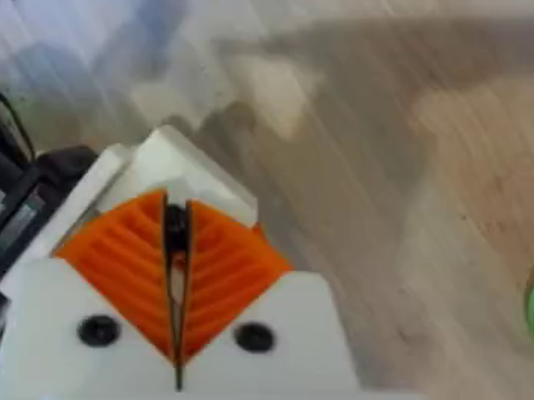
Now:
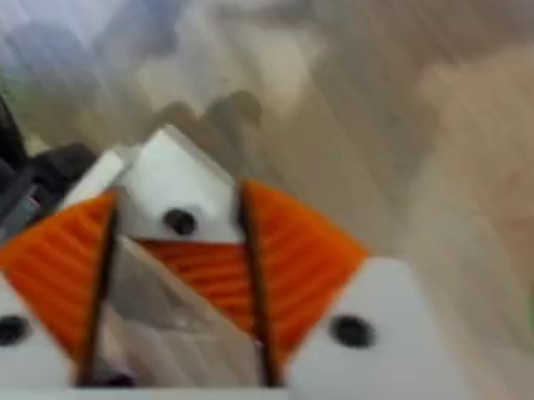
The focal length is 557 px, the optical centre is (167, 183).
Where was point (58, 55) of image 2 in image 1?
[61, 73]
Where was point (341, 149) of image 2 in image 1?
[332, 158]
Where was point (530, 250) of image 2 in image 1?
[517, 252]
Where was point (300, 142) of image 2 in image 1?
[293, 152]
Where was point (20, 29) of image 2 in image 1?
[25, 49]
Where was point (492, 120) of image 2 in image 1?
[474, 128]
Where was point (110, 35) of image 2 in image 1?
[110, 54]
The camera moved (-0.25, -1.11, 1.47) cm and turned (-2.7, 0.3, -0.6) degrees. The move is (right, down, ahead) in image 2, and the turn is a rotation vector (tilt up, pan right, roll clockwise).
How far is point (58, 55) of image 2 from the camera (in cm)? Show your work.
In image 1: (61, 73)
Lens distortion: small
With the camera's turn undone = (61, 73) rotated by (2.7, -0.3, 0.6) degrees = (58, 44)
Disparity in y = 44 − 55 = -11 px
Pixels from centre = 44 − 183 = -139 px
Depth = (focal length × move down − pixels from centre × move ahead) / disparity = (557 × (-1.11) − (-139) × 1.47) / (-11) = (-618.27 − (-204.33)) / (-11) = -413.94 / (-11) = 37.6 cm
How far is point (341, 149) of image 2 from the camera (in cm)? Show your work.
In image 1: (332, 158)
Lens distortion: small
With the camera's turn undone = (332, 158) rotated by (2.7, -0.3, 0.6) degrees = (330, 133)
Disparity in y = 133 − 149 = -16 px
Pixels from centre = 133 − 183 = -50 px
Depth = (focal length × move down − pixels from centre × move ahead) / disparity = (557 × (-1.11) − (-50) × 1.47) / (-16) = (-618.27 − (-73.5)) / (-16) = -544.77 / (-16) = 34.0 cm
